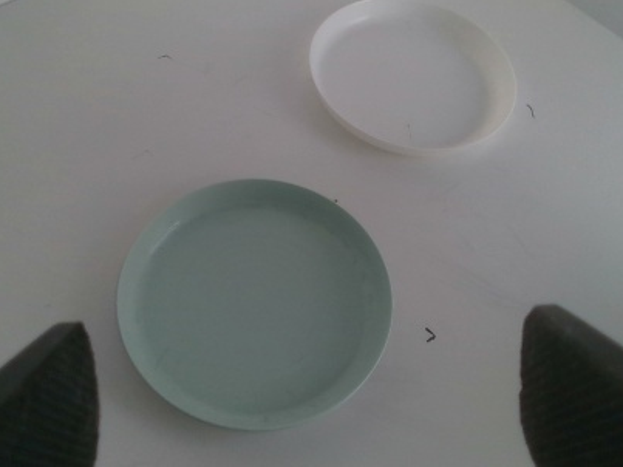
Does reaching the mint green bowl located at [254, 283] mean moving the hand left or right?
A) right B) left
B
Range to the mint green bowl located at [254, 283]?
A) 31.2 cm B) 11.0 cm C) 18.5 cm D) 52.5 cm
D
